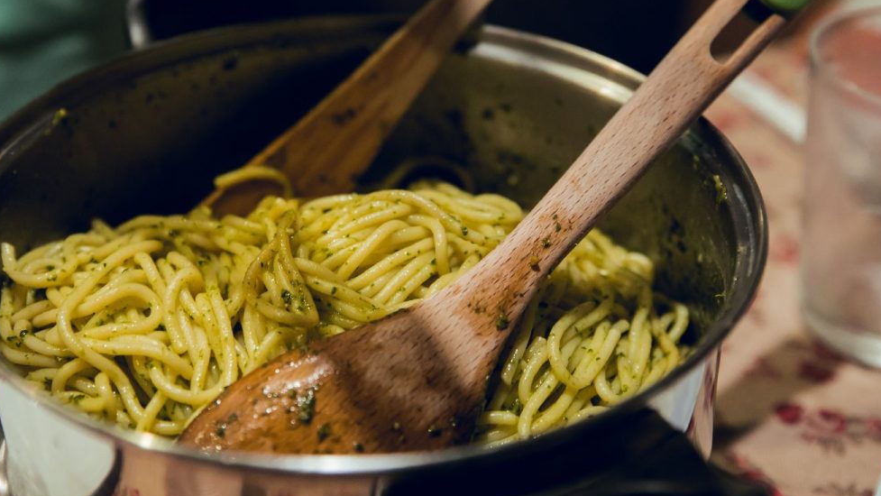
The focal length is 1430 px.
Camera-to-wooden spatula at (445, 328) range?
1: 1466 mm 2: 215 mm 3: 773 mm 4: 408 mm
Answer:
4
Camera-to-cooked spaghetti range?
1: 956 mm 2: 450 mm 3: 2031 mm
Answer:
2
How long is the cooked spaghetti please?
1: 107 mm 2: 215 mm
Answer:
2
